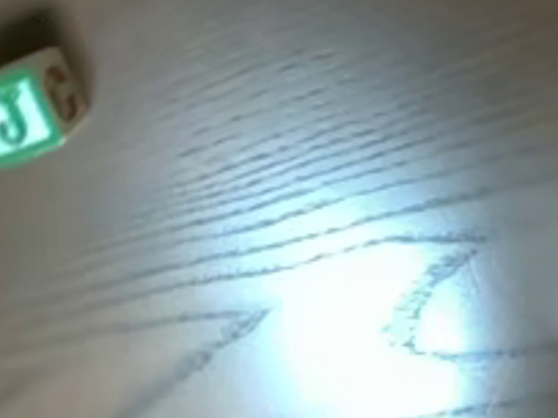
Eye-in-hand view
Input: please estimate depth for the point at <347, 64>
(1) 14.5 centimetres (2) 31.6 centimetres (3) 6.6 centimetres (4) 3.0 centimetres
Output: 2
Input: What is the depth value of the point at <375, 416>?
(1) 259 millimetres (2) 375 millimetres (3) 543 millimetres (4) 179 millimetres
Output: 2
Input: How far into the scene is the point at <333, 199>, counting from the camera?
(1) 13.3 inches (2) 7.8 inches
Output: 1
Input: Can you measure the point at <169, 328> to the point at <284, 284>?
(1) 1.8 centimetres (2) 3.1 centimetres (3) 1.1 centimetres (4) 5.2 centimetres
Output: 4
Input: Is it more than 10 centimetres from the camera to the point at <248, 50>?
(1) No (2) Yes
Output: 2
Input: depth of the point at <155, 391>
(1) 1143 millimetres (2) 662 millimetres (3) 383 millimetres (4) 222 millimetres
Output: 3
